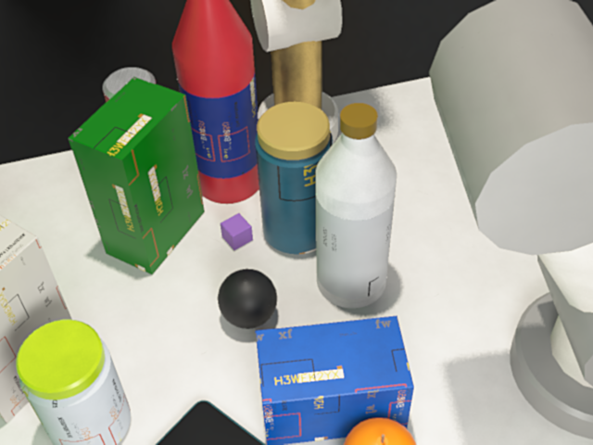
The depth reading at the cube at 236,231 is 0.812 meters.
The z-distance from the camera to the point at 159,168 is 0.745 meters.
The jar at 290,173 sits 0.725 meters from the camera.
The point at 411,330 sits 0.757 meters from the camera.
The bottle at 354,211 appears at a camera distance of 0.669 meters.
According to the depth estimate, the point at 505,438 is 0.683 meters from the camera.
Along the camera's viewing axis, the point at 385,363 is 0.646 meters out.
